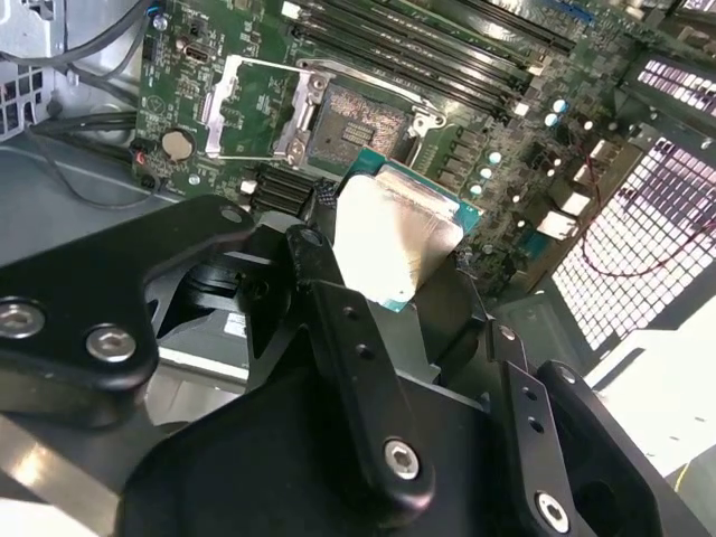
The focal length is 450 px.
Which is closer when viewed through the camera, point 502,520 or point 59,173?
point 502,520

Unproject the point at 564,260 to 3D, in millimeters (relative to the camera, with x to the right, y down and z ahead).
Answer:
(147, -4, 311)

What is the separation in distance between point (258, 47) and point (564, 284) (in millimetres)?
252

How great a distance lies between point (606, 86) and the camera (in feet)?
0.915

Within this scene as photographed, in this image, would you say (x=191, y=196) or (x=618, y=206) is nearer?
(x=618, y=206)

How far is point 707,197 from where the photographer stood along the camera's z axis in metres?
0.219

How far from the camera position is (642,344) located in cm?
22.3

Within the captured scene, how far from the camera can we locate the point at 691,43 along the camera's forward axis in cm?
19.4

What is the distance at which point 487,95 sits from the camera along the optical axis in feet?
0.924

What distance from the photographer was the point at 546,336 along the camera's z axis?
286 mm

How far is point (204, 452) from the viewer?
5.8 cm

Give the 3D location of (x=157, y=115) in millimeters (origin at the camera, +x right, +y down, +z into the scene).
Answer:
(-133, -101, 296)

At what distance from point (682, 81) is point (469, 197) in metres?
0.139

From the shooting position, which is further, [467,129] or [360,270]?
[467,129]

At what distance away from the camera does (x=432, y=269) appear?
6.01 inches

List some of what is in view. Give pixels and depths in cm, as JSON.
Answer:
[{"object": "cpu cover", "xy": [252, 106], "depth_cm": 29.1}]

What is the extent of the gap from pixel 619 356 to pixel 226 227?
0.221 m

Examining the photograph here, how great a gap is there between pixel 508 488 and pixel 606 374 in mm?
206
